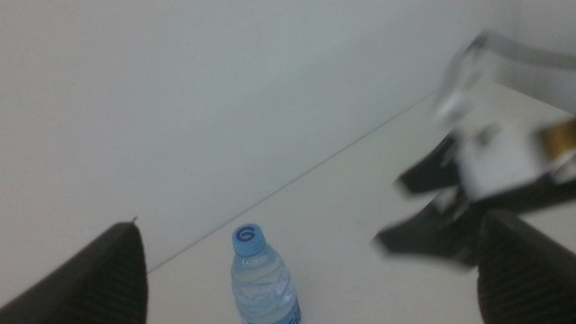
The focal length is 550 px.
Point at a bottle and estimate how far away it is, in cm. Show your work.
Location: (262, 285)
Edge pixels: (232, 288), (288, 273)
Apparent span = √((288 − 232)² + (288 − 273)²) = 58 px
Physical span ≈ 5.9 cm
Distance from the camera = focal length × physical span ÷ apparent span = 550 × 5.9 ÷ 58 = 55.9 cm
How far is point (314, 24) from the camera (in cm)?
70.6
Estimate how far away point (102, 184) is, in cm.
62.4
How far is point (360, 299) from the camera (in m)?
0.637
